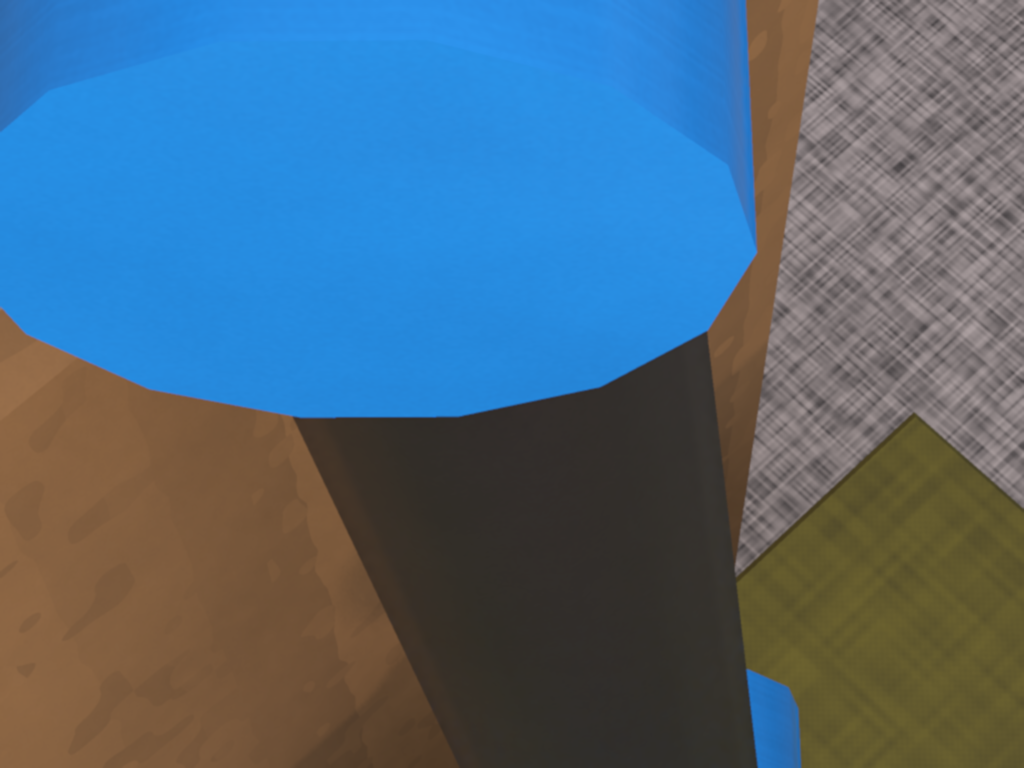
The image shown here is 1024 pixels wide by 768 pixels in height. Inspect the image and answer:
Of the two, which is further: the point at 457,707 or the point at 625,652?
the point at 457,707

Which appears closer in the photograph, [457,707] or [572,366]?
[572,366]

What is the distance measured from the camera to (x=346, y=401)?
26.9cm

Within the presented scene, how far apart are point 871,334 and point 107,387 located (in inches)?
46.15

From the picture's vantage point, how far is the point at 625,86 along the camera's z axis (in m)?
0.21

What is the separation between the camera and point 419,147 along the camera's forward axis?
222mm

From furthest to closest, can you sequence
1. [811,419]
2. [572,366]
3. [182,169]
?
[811,419] → [572,366] → [182,169]

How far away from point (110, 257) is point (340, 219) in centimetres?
2.3

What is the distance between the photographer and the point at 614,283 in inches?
9.64

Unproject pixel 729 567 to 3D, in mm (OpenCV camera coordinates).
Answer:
(35, 30, 418)

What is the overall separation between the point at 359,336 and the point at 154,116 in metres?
0.04

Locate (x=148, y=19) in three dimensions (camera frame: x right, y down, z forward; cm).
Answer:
(-3.0, -3.0, 21.1)

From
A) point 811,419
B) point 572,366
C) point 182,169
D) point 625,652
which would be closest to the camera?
point 182,169

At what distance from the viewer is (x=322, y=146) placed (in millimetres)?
222

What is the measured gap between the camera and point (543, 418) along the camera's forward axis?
306 mm

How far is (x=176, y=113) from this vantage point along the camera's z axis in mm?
217

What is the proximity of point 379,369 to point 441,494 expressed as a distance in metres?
0.06

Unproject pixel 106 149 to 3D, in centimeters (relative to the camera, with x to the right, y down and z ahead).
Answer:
(-3.5, -2.0, 22.2)

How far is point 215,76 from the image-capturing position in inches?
8.33

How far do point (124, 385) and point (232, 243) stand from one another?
32.7 cm

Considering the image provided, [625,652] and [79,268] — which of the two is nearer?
[79,268]

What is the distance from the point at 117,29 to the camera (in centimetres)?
21.3
